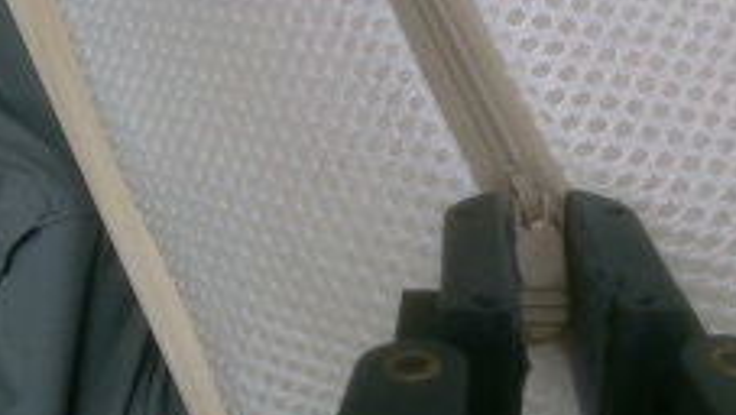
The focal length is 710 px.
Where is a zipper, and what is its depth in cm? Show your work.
Pixel: (432, 11)
Endpoints: (425, 79), (494, 50)
Size in pixels = sqrt((494 - 425)**2 + (79 - 50)**2) = 75 px
Physical size ~ 1.4 cm
Depth = focal length * physical size / size in pixels = 710 * 1.4 / 75 = 13.3 cm
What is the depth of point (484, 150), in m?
0.12
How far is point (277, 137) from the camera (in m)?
0.14
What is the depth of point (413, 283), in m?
0.12
